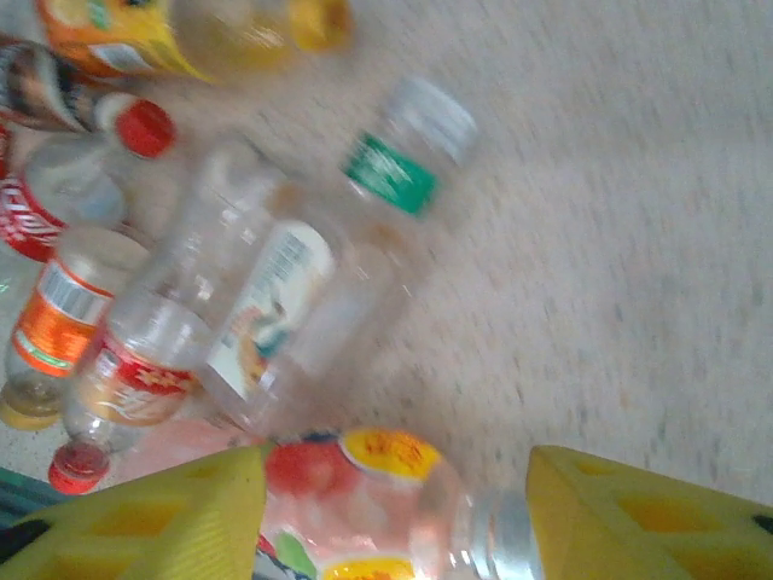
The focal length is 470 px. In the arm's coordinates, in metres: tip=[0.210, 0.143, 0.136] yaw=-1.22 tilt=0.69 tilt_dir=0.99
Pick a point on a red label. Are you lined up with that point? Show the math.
Red label: pixel (30, 230)
Going straight down, the gripper lands at: (523, 393)
Gap right in the image ≈ -0.282 m
Gap up in the image ≈ 0.091 m
Image right, in the arm's axes = (cos(yaw), sin(yaw)) = (cos(-1.22), sin(-1.22)) = (0.344, -0.939)
Image up, in the arm's axes = (-sin(yaw), cos(yaw)) = (0.939, 0.344)
Move = gap right * image right + gap up * image up = -0.282 * (0.344, -0.939) + 0.091 * (0.939, 0.344) = (-0.012, 0.296) m
Goal = tip + move = (0.210, 0.143) + (-0.012, 0.296) = (0.198, 0.439) m
Length of the move = sqrt((-0.012)^2 + 0.296^2) = 0.296 m
Lined up (within 0.02 m)? 0.296 >= 0.02, so no
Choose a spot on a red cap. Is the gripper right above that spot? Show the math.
Red cap: pixel (143, 126)
Going straight down, the gripper lands at: (523, 393)
Gap right in the image ≈ -0.196 m
Gap up in the image ≈ 0.144 m
Image right, in the arm's axes = (cos(yaw), sin(yaw)) = (cos(-1.22), sin(-1.22)) = (0.344, -0.939)
Image up, in the arm's axes = (-sin(yaw), cos(yaw)) = (0.939, 0.344)
Move = gap right * image right + gap up * image up = -0.196 * (0.344, -0.939) + 0.144 * (0.939, 0.344) = (0.068, 0.234) m
Goal = tip + move = (0.210, 0.143) + (0.068, 0.234) = (0.278, 0.377) m
Length of the move = sqrt(0.068^2 + 0.234^2) = 0.244 m
Lined up (within 0.02 m)? 0.244 >= 0.02, so no
